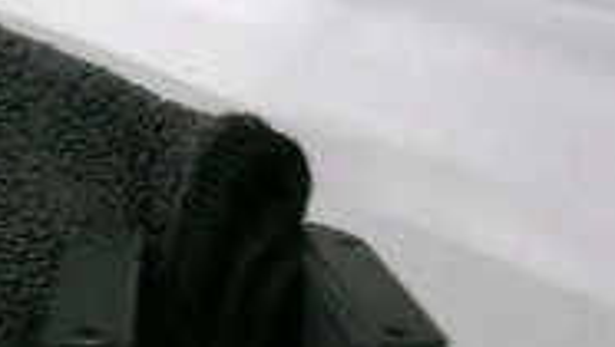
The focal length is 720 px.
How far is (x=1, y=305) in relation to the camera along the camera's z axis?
0.090m

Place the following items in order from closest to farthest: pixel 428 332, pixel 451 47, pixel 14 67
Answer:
1. pixel 428 332
2. pixel 14 67
3. pixel 451 47

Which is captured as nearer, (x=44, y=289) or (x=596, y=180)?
(x=44, y=289)

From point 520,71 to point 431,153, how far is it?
0.070ft

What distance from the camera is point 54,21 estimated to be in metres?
0.155

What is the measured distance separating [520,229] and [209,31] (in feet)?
0.229

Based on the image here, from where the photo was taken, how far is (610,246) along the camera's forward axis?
0.116 metres

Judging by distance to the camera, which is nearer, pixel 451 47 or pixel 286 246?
pixel 286 246

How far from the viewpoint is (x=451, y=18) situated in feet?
0.461

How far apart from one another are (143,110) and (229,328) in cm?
3.6

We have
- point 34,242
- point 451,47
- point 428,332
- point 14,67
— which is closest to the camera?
point 428,332

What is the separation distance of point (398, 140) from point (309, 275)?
0.154ft

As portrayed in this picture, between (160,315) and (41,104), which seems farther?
(41,104)

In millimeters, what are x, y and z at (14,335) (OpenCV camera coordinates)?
(-38, 21, 87)

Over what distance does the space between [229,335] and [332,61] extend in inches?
2.67

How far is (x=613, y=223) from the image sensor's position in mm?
117

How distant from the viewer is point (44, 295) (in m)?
0.090

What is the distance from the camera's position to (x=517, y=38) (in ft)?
0.448

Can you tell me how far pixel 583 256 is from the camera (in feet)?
0.377

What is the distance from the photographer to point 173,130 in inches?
3.94

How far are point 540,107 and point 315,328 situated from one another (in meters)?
0.064

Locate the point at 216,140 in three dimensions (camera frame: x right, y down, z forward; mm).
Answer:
(-12, -4, 91)

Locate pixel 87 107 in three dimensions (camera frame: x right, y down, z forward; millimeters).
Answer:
(-34, -10, 108)
